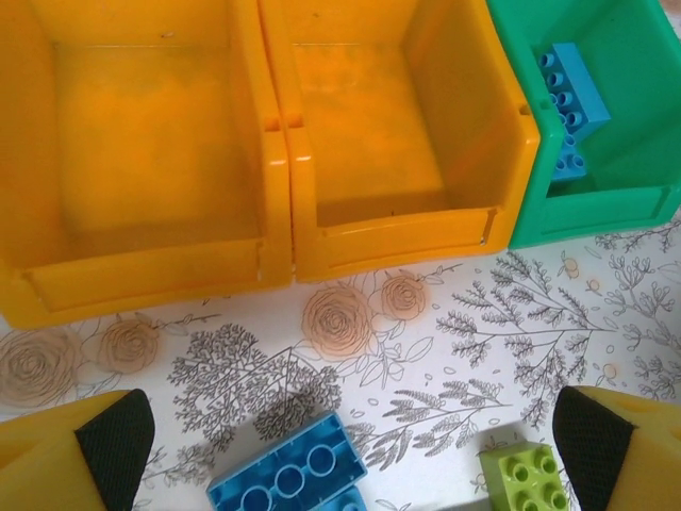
For horizontal centring in the image, the blue lego at <576, 96> has to move to the left.
To line the teal-green plastic bin at <625, 39> up with the gripper, the robot's other arm would have to move it in this image to the left.
